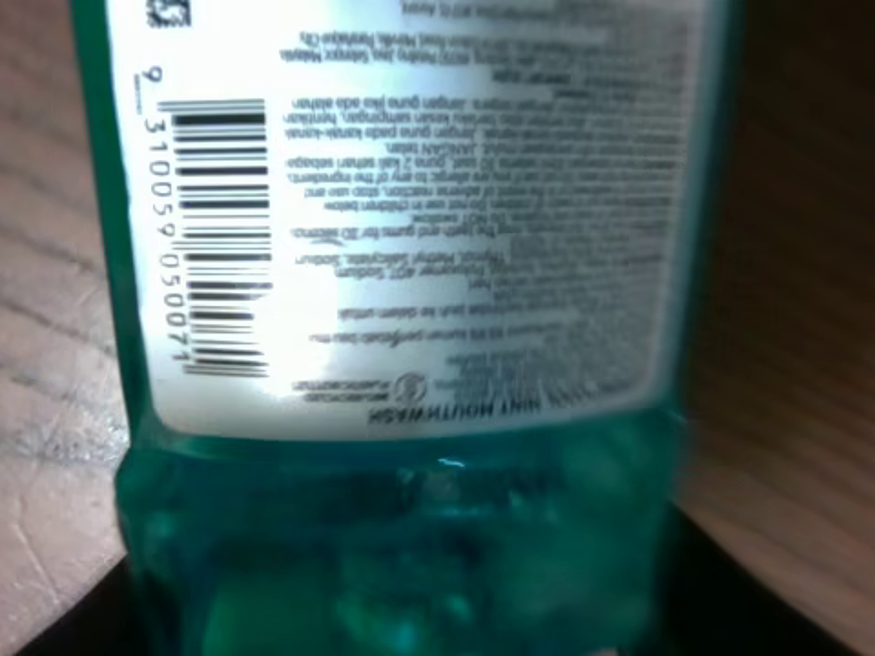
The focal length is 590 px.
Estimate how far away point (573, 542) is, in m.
0.062
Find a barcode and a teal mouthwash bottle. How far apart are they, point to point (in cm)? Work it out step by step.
Barcode: pixel (219, 126), depth ≈ 5.4 cm
Teal mouthwash bottle: pixel (401, 174), depth ≈ 5.5 cm
Difference across the image ≈ 1.7 cm
Depth difference = 5.5 - 5.4 = 0.1 cm
Total distance = √(difference across the image² + depth difference²) = √(1.7² + 0.1²) = 1.7 cm
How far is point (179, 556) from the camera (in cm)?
6.0
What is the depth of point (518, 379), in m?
0.062
